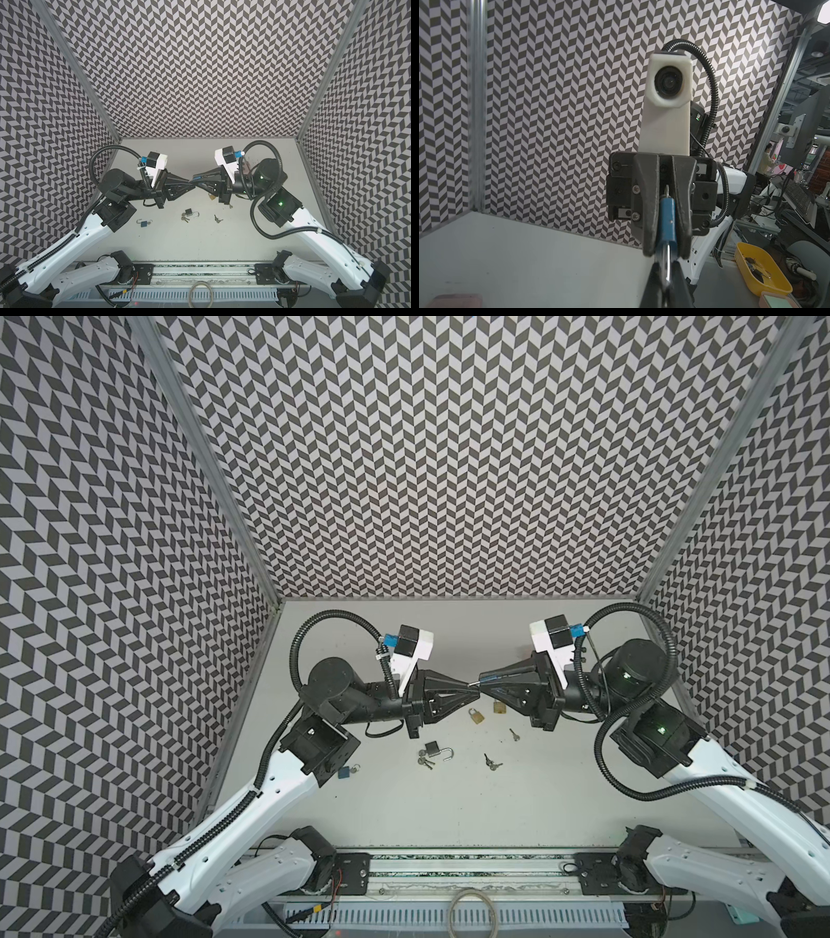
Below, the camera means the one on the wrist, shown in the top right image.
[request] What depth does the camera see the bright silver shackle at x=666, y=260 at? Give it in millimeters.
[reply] roughly 77 mm
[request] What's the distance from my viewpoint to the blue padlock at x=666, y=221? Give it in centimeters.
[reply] roughly 9.0 cm
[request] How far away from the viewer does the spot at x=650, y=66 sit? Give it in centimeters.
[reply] roughly 13.1 cm
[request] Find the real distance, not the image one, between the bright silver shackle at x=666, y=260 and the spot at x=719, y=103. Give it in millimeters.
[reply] roughly 665 mm
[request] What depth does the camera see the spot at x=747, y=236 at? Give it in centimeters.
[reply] roughly 96.7 cm
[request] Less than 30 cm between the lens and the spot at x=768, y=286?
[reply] no
